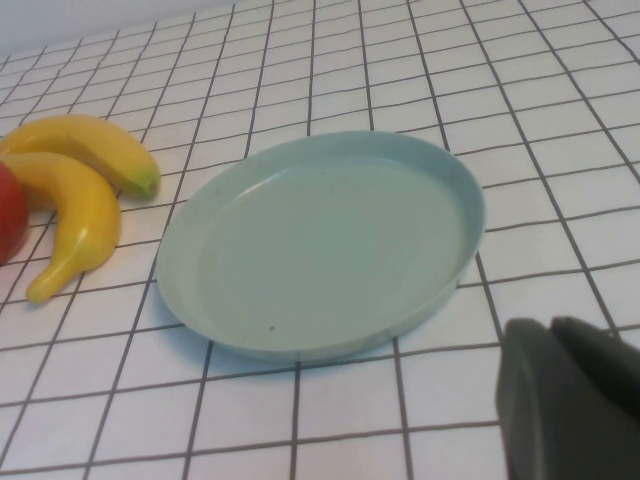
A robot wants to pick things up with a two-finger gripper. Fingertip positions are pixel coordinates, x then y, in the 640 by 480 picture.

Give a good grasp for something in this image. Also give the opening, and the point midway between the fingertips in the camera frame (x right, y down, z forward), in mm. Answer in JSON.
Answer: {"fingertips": [[399, 270], [484, 332]], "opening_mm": 58, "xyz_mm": [62, 26, 293]}

